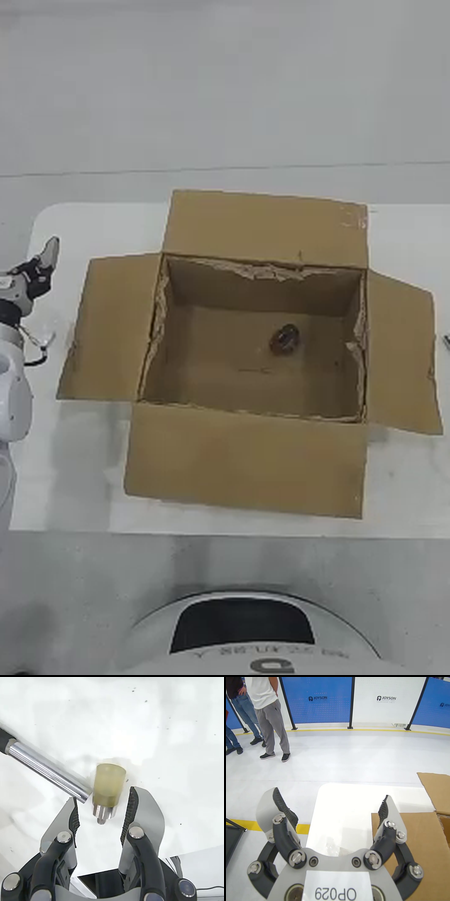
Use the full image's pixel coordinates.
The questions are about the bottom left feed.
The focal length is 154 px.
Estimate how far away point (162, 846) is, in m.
0.174
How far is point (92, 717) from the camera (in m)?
0.122
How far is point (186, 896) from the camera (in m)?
0.064
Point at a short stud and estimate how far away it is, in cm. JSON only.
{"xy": [107, 789], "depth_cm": 12.7}
